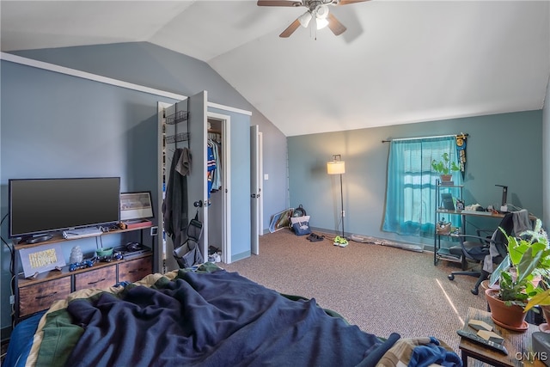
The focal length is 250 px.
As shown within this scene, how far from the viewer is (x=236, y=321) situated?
1.24 meters

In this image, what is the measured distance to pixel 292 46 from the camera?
335cm

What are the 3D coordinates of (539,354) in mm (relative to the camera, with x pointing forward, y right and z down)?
(989, 1032, 668)

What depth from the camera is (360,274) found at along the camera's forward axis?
3.28 m

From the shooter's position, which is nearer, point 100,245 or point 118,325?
point 118,325

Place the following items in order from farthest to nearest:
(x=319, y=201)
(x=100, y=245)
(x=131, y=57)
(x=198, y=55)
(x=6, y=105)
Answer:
(x=319, y=201), (x=198, y=55), (x=131, y=57), (x=100, y=245), (x=6, y=105)

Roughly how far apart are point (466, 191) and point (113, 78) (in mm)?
4966

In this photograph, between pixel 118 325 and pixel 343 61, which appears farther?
pixel 343 61

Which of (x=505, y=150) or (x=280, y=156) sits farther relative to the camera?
(x=280, y=156)

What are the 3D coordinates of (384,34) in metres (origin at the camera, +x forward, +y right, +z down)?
(2.84, 1.23, -1.67)

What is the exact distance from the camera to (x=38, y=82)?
2307 millimetres

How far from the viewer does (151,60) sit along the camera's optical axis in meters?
3.40

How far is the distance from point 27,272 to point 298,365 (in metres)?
2.35

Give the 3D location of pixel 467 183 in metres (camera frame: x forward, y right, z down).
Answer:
(3.73, 2.83, 0.00)

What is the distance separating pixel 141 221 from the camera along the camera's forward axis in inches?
115

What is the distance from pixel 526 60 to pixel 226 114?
11.6 feet

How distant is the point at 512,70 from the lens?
110 inches

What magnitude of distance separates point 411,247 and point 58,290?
180 inches

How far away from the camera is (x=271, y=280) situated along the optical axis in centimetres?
310

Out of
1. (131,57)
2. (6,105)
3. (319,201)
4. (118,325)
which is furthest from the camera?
(319,201)

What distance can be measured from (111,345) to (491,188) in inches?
178

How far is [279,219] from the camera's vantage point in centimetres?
557

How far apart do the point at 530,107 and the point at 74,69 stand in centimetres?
540
